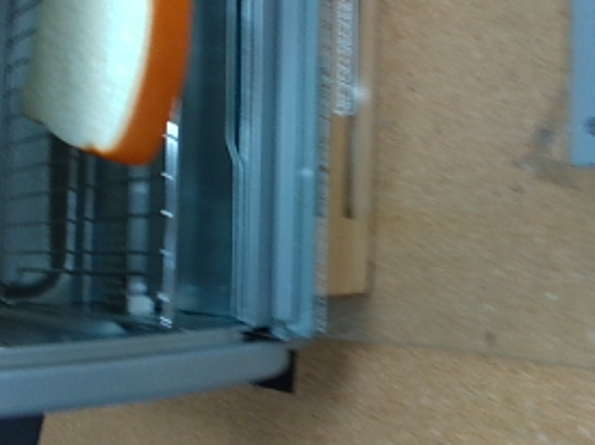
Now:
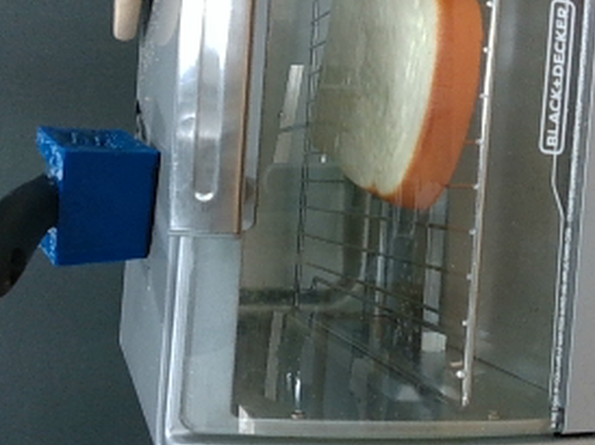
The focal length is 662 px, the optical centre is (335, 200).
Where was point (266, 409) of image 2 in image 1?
out of view
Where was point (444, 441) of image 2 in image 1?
[140, 355]
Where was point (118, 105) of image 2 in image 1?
out of view
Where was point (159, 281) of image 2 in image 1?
out of view
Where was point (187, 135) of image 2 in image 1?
out of view
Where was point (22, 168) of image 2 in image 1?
out of view
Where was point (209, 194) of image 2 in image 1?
out of view
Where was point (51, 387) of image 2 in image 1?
out of view
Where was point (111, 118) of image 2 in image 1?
out of view
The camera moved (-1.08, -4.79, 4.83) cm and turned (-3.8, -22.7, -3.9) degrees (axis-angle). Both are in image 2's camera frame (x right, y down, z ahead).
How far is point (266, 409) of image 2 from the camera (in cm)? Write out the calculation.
Match in image 1: out of view, so can't triangulate
Depth: about 26.0 cm
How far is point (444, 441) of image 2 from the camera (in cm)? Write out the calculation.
Match in image 1: (140, 355)
Lens distortion: small
Corrected for the turn = (140, 355) rotated by (3.8, 22.7, 3.9) degrees = (400, 300)
Shift in y = 300 - 441 = -141 px
Pixels from centre = 300 - 200 = 100 px
Depth = (focal length * move down - pixels from centre * move ahead) / shift = (662 * (-4.79) - 100 * 4.83) / (-141) = (-3170.98 - 483) / (-141) = -3653.98 / (-141) = 25.9 cm
